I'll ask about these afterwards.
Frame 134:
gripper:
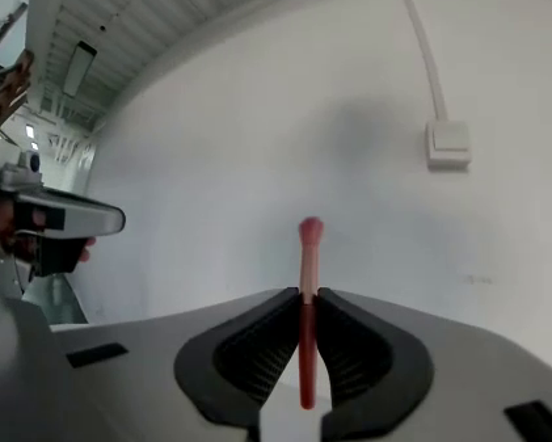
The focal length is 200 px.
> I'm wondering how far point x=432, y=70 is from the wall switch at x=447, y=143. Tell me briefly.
They're about 24.2 cm apart.
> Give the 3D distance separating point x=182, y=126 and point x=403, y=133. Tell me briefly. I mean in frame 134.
I get 88.2 cm.
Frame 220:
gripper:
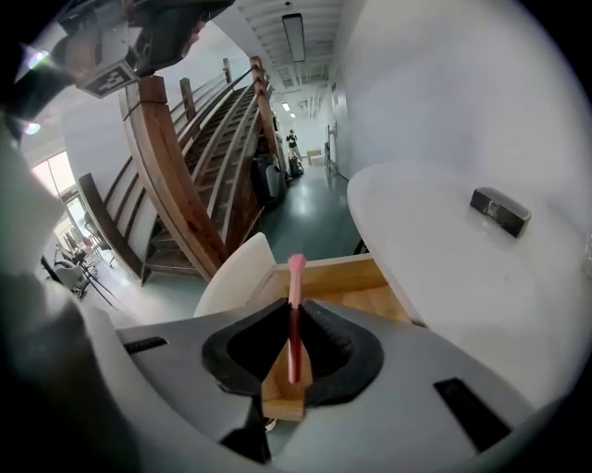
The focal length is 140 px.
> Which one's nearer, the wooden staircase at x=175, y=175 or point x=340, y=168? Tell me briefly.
The wooden staircase at x=175, y=175, I think.
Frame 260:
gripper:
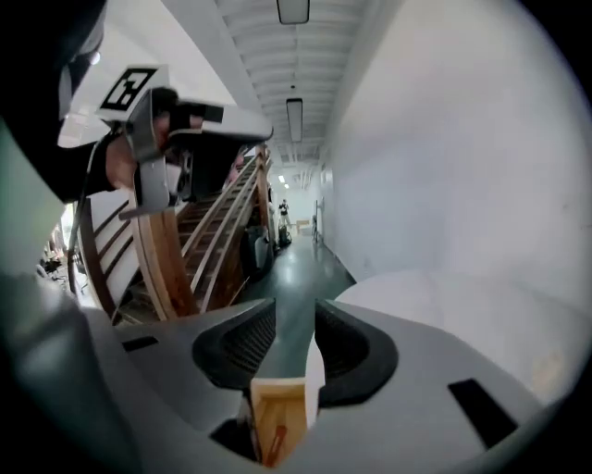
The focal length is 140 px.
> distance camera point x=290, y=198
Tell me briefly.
The camera is 393.7 cm from point x=290, y=198.
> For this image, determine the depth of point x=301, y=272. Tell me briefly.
I'd estimate 223.2 cm.
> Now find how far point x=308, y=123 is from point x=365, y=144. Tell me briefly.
About 184.8 cm.
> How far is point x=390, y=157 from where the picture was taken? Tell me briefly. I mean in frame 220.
About 95.1 cm from the camera.
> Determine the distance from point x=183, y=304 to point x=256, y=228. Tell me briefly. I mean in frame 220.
Close to 113.6 cm.
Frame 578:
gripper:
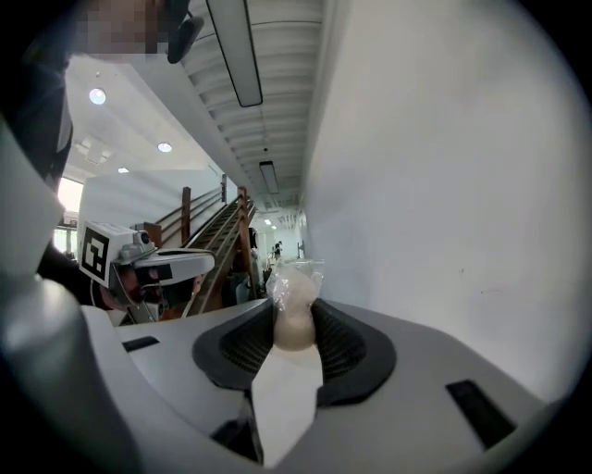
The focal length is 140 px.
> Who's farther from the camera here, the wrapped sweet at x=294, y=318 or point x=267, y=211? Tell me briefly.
Point x=267, y=211 is more distant.
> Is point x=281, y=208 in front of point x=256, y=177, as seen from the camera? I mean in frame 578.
No.
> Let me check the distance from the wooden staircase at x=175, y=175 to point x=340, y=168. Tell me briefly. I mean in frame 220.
Best guess: 311.3 cm.
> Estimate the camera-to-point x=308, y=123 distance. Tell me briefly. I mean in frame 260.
Looks like 231.0 cm.
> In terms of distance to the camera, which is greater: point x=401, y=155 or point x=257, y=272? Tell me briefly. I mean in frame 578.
Point x=257, y=272, I'd say.
